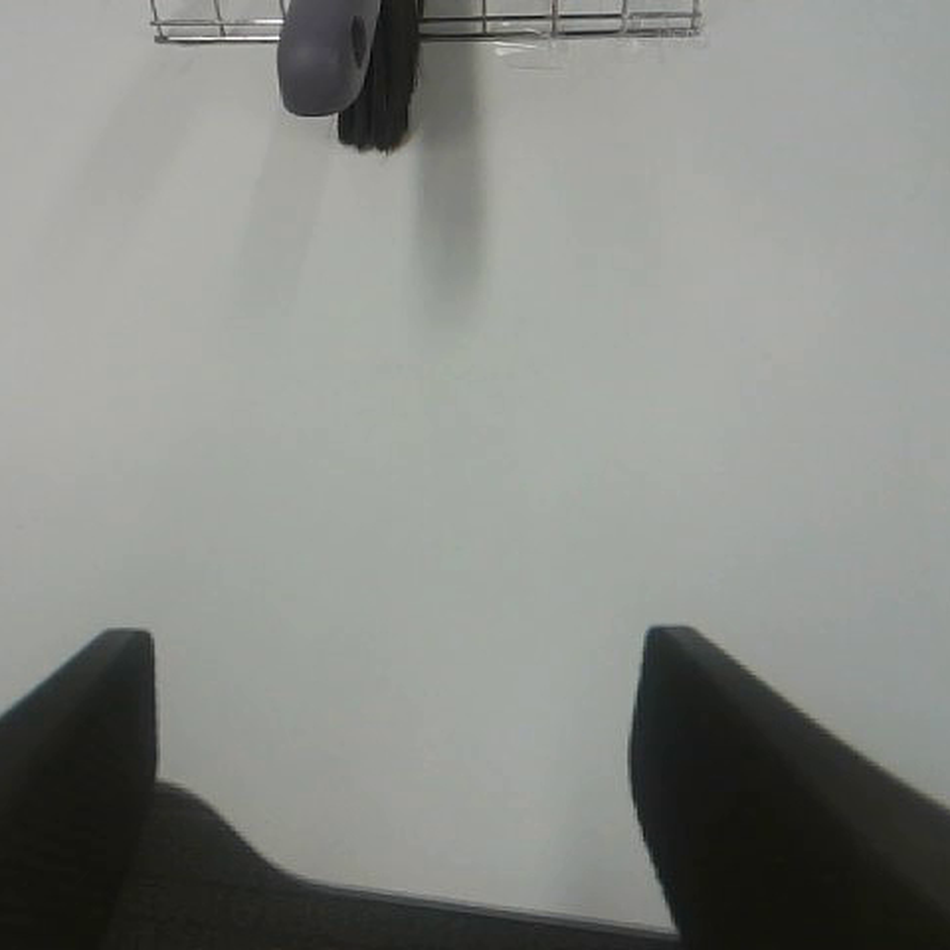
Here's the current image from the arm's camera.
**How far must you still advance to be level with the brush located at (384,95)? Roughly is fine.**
The brush located at (384,95) is 42 cm ahead.

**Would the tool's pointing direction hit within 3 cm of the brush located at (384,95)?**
No

